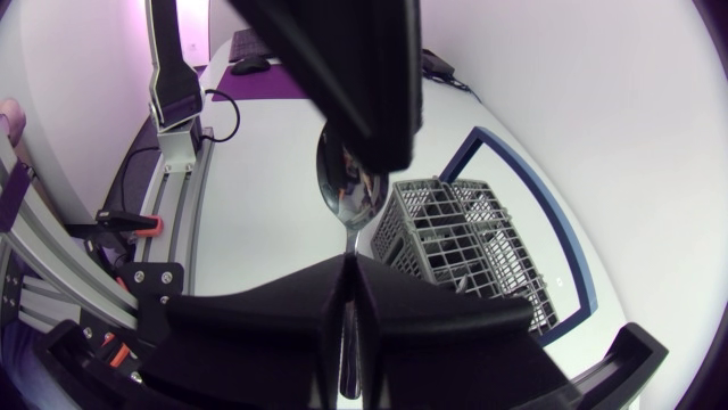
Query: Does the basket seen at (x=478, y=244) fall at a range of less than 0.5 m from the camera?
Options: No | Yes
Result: Yes
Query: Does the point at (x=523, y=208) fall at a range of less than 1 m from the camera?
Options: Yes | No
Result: Yes
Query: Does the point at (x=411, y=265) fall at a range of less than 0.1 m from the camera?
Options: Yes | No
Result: No
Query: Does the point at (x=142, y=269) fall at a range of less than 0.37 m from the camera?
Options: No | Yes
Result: Yes
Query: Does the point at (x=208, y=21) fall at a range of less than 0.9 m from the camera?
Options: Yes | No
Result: No
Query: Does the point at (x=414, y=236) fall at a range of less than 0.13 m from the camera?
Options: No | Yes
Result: No
